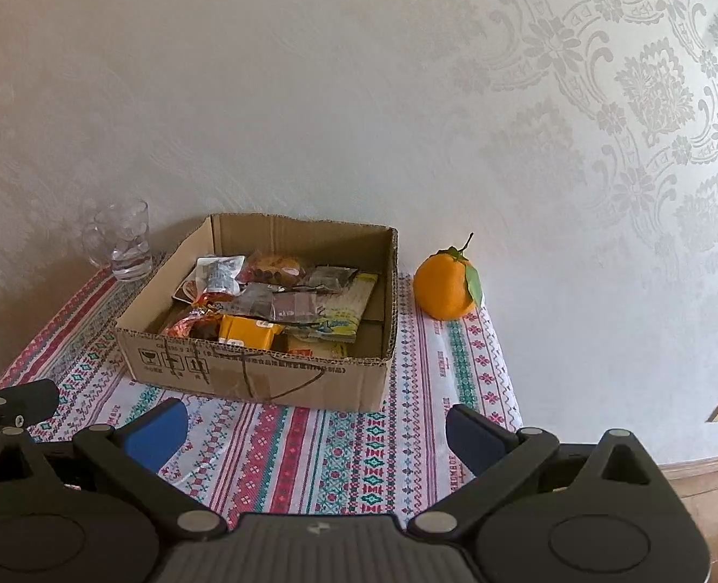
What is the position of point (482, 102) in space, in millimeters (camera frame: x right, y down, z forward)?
(155, -231, 435)

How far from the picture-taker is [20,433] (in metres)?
0.06

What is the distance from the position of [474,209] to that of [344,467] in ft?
1.19

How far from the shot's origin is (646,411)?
0.69 metres

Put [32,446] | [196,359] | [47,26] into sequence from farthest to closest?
[47,26], [196,359], [32,446]

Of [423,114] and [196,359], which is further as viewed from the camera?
[423,114]

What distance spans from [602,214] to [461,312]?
0.885ft

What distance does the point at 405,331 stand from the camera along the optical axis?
1.519ft

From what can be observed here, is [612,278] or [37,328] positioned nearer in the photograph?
[612,278]

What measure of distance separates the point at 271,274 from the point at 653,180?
1.857ft

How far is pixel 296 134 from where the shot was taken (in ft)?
1.53

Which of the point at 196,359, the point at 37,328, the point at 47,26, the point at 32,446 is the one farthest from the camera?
the point at 37,328

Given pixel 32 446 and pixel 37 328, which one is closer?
pixel 32 446

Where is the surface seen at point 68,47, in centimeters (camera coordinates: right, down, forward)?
(-40.4, -36.4, 37.9)

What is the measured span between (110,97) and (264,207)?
28.4cm

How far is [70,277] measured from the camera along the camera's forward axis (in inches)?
23.06

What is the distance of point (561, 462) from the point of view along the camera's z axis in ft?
0.25

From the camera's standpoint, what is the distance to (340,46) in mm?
408

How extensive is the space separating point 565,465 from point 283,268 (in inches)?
16.82

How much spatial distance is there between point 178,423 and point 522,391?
0.67 m

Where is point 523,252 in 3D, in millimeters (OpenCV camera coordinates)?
(235, -56, 534)

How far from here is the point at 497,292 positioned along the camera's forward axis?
568mm

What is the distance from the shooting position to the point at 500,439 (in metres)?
0.09
